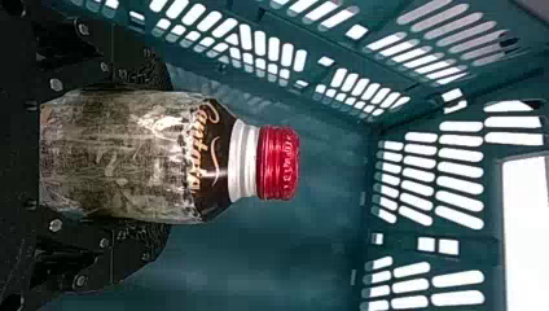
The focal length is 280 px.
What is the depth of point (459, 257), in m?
0.23
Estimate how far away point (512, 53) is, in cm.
20.5
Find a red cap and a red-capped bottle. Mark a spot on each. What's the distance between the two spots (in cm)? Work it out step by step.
Red cap: pixel (279, 152), depth ≈ 14.8 cm
Red-capped bottle: pixel (153, 158), depth ≈ 13.8 cm
Offset across the image ≈ 6.2 cm
Depth offset = 14.8 − 13.8 = 1.0 cm
Straight-line distance = √(offset across the image² + depth offset²) = √(6.2² + 1.0²) = 6.3 cm
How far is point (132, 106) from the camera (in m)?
0.15
